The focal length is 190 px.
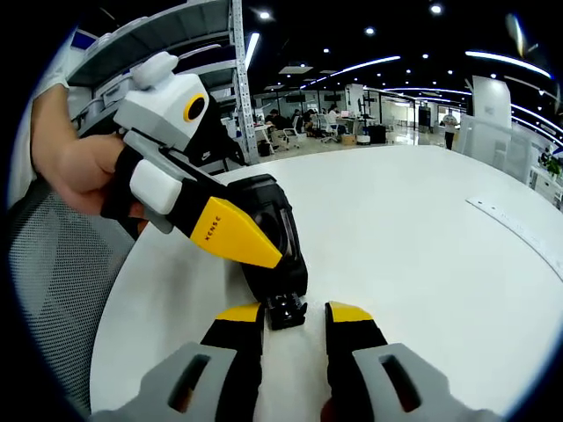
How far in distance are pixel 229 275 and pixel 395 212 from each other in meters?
0.220

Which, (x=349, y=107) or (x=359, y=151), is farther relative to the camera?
(x=349, y=107)

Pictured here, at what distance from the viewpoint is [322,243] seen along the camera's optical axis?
0.194 meters

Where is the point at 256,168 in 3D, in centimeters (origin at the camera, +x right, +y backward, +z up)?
(-9.0, -49.5, 13.0)

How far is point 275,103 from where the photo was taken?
16.734ft

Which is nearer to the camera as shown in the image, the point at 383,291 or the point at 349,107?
the point at 383,291

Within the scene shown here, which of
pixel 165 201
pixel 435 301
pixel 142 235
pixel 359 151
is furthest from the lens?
pixel 359 151

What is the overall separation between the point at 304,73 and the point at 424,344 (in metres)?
6.435

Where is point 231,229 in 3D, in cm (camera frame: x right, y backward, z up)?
(-2.8, -8.8, -0.7)

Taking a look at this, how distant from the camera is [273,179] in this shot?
135 millimetres

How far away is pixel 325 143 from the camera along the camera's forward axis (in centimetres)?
436.5

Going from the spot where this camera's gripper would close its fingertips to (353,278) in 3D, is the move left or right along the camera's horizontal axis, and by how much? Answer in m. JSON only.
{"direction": "right", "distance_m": 0.051}

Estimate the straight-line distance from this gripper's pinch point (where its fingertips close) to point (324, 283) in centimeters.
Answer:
3.4

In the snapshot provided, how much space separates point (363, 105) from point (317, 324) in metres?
5.873

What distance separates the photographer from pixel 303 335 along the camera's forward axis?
10.9cm

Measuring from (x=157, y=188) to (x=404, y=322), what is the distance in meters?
0.177

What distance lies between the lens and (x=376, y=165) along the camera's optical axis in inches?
16.14

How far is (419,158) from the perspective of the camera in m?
0.461

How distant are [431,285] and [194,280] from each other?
22.4cm

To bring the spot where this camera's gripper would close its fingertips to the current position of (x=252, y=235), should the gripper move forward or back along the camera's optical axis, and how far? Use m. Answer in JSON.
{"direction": "back", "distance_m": 0.034}

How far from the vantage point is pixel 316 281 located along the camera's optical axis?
0.496 ft

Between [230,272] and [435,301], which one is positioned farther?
[230,272]

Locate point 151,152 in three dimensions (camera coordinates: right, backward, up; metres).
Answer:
(-0.085, -0.088, 0.039)

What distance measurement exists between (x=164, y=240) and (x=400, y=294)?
29.9 cm

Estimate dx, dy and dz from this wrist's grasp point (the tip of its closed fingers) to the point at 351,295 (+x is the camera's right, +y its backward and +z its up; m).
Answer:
(0.045, -0.007, -0.002)

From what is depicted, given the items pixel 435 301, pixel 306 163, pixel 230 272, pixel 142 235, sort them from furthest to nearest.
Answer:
pixel 306 163 → pixel 142 235 → pixel 230 272 → pixel 435 301

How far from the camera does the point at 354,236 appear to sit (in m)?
0.198
